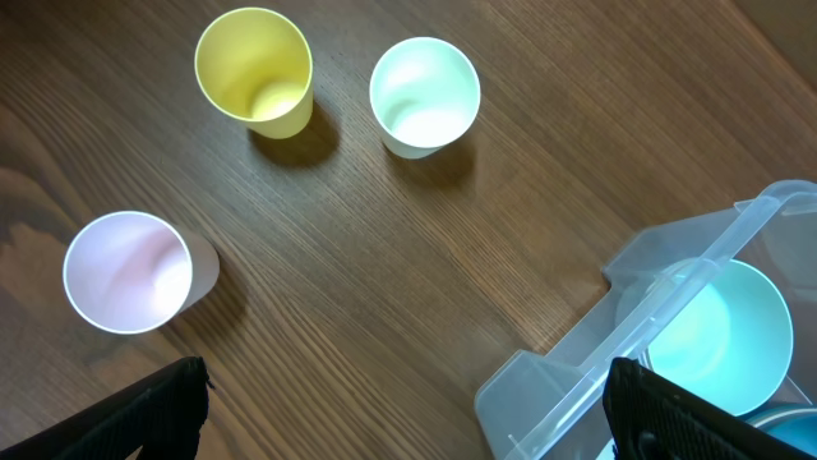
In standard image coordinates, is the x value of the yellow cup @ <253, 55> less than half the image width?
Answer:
yes
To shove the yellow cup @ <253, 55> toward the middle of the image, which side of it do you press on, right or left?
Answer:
left
